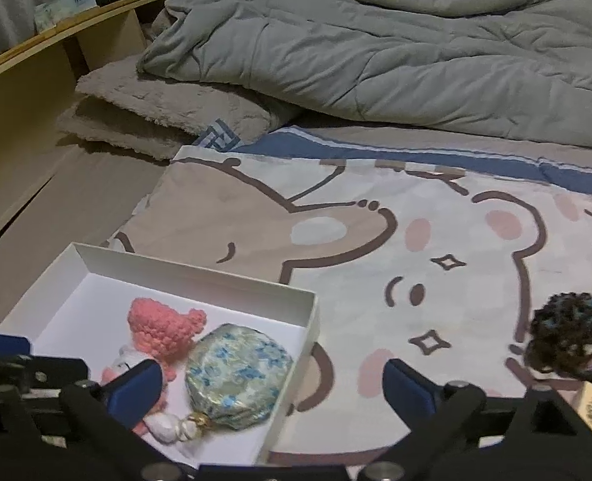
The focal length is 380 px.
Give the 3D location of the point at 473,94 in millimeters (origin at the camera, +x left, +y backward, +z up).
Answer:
(-300, -560, 250)

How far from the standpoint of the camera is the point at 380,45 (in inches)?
24.29

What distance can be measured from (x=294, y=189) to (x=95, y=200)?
14.45 inches

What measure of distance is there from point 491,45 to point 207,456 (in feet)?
2.65

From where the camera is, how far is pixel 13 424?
0.182 feet

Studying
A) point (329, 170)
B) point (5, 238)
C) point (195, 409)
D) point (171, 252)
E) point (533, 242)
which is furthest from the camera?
point (5, 238)

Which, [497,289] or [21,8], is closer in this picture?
[497,289]

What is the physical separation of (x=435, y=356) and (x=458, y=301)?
0.211ft

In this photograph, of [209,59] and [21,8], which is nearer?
[209,59]

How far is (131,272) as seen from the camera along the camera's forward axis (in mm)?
399

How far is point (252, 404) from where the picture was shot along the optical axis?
0.857 feet

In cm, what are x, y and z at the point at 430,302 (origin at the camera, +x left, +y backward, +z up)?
(-12.5, -33.6, -5.5)

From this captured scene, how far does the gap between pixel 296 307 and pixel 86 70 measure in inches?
43.52

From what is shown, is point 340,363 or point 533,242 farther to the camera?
point 533,242

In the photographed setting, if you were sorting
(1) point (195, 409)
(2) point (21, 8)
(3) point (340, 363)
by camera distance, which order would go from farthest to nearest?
(2) point (21, 8)
(3) point (340, 363)
(1) point (195, 409)

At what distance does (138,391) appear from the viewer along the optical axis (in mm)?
103

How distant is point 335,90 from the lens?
0.61 metres

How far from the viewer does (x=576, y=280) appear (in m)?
0.32

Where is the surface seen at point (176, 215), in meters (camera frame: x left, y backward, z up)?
(0.158, -0.490, 0.034)

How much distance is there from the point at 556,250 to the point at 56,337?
567 millimetres

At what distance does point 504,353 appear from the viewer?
0.920ft

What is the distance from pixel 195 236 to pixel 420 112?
419 mm

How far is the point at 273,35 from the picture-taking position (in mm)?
607
